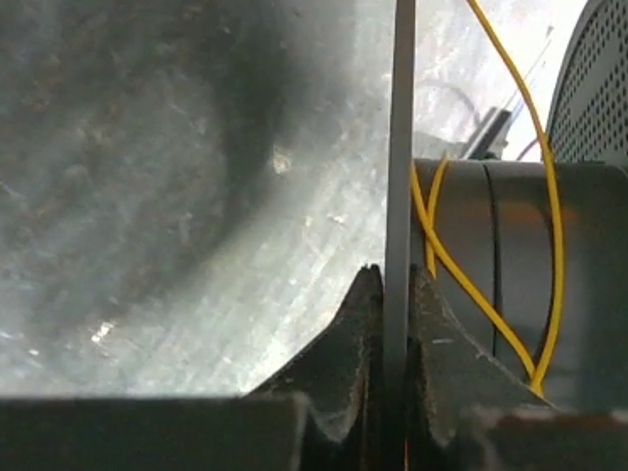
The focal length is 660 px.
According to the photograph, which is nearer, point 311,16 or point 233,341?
point 311,16

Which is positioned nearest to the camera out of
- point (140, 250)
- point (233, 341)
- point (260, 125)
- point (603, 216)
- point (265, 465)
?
point (265, 465)

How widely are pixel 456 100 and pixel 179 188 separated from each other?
309 millimetres

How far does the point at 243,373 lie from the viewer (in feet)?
0.966

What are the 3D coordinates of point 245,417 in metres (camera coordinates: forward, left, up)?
(0.035, 0.003, -0.009)

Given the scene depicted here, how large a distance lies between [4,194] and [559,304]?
124 mm

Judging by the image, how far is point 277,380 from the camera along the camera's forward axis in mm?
87

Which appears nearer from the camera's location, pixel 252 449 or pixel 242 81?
pixel 252 449

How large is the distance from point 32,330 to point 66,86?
0.059 m

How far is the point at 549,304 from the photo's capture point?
0.155 m

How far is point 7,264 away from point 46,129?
3.0 cm

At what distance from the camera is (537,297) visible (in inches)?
6.14

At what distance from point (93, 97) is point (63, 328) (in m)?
0.060

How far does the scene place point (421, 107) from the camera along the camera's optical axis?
38.7cm

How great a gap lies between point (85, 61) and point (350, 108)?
15.9cm

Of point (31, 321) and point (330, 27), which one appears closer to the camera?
point (31, 321)

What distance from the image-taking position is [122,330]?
20.0cm

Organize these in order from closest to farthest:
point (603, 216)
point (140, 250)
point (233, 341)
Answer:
point (603, 216) < point (140, 250) < point (233, 341)

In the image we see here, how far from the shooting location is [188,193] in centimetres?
20.3

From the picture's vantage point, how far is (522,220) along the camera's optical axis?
0.162 metres

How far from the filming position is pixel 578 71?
206mm

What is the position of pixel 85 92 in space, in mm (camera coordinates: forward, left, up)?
(151, 50, 32)

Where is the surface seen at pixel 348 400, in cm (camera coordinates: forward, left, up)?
(7.8, -0.4, -1.9)
